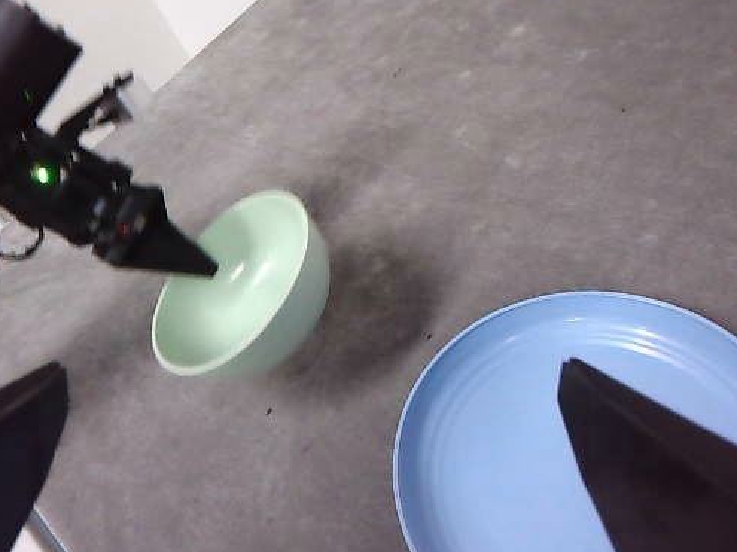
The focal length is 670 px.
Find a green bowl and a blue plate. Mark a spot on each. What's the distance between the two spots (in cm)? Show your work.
Green bowl: pixel (233, 323), depth ≈ 48.6 cm
Blue plate: pixel (495, 505), depth ≈ 36.1 cm
Gap across the image ≈ 17.4 cm
Depth gap = 48.6 − 36.1 = 12.5 cm
Straight-line distance = √(gap across the image² + depth gap²) = √(17.4² + 12.5²) = 21.4 cm
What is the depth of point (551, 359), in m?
0.403
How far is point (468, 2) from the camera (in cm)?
71.9
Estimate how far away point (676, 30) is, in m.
0.558
